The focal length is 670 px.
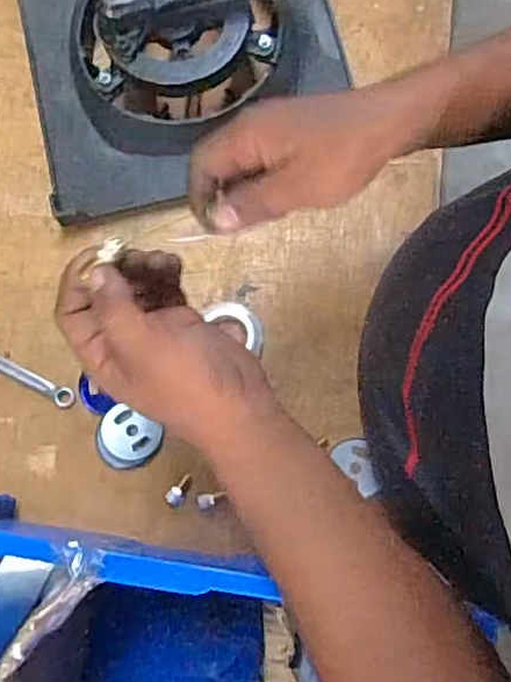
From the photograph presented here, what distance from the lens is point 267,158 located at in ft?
1.21

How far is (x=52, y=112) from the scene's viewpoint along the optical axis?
63.8 centimetres

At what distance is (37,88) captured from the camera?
65.1 cm

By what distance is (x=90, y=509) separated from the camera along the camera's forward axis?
59.7cm

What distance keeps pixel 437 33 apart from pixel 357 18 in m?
0.08

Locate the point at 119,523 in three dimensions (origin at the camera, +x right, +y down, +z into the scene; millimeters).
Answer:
(-116, 156, 592)

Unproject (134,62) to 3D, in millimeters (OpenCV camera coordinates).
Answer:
(-104, -241, 577)

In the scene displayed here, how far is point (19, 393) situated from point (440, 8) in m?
0.55

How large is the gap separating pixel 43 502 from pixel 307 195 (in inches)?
15.14

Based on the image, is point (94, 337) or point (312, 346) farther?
point (312, 346)

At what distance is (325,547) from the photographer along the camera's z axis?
1.175ft

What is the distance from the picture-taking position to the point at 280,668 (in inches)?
18.83

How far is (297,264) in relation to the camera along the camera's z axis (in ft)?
2.04

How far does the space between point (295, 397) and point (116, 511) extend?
18.3cm

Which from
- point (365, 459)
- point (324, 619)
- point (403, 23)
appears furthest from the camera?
point (403, 23)

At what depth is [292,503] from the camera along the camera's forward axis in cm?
36.5

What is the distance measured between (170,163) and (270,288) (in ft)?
0.49

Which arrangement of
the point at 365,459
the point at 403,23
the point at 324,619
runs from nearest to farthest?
the point at 324,619
the point at 365,459
the point at 403,23

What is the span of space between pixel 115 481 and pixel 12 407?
114mm

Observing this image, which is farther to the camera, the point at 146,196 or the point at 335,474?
the point at 146,196

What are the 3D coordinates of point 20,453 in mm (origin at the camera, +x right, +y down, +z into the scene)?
(-206, 98, 608)

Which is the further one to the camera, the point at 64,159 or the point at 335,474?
the point at 64,159

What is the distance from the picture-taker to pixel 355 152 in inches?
14.27
